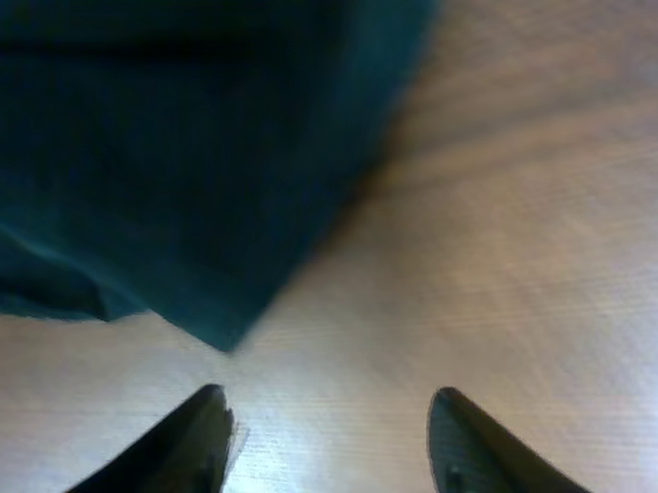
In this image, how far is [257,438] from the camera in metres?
0.171

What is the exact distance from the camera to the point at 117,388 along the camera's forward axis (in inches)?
7.95

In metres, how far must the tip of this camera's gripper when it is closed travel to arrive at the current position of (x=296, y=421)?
0.073

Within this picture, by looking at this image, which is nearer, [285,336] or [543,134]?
[543,134]

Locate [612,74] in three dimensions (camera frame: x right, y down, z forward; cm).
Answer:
(6.5, -3.9, 10.0)

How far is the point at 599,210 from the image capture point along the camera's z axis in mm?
107

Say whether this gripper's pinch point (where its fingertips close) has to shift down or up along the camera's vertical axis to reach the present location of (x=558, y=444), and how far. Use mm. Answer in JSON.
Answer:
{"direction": "down", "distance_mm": 21}

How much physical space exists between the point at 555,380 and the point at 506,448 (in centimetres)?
6.5

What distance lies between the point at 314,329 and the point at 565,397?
7.6 centimetres

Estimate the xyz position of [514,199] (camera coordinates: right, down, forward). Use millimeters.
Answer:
(48, -12, 115)

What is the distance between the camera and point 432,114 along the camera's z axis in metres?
0.119

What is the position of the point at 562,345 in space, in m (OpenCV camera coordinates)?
(0.062, 0.026, 0.117)

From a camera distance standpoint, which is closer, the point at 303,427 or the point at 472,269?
the point at 472,269

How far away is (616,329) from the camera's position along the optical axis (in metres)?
0.111

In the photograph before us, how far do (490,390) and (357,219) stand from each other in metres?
0.063

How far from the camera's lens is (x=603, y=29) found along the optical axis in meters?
0.099

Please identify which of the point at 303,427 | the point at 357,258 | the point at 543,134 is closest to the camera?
the point at 543,134

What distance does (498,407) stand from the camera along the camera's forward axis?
0.128 metres

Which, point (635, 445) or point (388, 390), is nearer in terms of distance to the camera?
point (635, 445)

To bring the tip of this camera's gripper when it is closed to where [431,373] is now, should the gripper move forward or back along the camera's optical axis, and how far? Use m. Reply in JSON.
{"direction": "forward", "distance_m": 0.040}

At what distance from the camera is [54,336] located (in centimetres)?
21.5

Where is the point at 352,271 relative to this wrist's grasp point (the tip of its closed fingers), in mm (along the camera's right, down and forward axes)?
(8, -27, 44)

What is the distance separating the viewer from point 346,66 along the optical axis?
11.8 cm

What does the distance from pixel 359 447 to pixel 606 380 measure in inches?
3.12

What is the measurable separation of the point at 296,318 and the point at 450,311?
0.052 meters

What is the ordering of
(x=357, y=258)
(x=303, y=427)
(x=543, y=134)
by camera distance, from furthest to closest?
1. (x=303, y=427)
2. (x=357, y=258)
3. (x=543, y=134)

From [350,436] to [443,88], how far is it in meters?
0.115
